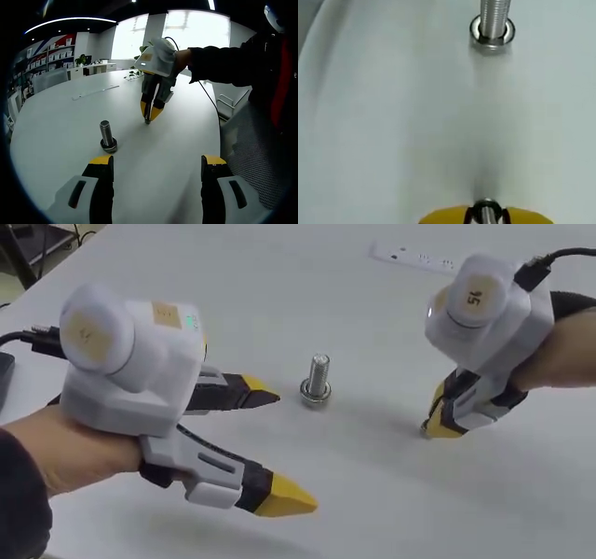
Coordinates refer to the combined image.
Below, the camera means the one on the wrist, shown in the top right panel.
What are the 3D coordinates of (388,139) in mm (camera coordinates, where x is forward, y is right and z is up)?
(151, -46, -21)

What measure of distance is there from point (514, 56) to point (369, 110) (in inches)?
5.02

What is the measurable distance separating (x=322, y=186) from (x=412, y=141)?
0.103 metres

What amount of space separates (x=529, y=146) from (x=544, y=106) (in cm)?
3.4

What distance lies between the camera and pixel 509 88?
147mm

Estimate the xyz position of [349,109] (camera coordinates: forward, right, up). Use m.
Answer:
(0.163, -0.087, 0.003)

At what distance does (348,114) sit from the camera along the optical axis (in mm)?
162

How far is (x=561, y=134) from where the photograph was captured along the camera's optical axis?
0.132 m

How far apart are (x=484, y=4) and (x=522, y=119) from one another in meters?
0.087

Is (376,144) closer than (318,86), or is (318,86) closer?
(376,144)

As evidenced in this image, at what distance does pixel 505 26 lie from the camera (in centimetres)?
14.2

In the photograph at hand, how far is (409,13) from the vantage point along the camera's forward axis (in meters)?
0.180

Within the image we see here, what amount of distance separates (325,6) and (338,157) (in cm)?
21.0

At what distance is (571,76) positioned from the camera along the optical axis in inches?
5.59

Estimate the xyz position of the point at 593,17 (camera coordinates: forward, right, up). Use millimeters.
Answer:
(154, 152, 107)

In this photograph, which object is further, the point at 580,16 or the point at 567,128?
the point at 580,16

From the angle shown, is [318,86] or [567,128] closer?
[567,128]

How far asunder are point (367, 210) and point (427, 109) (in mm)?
97

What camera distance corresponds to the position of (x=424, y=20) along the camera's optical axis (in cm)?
17.5

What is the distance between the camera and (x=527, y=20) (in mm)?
161

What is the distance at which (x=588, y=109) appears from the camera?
0.436 ft
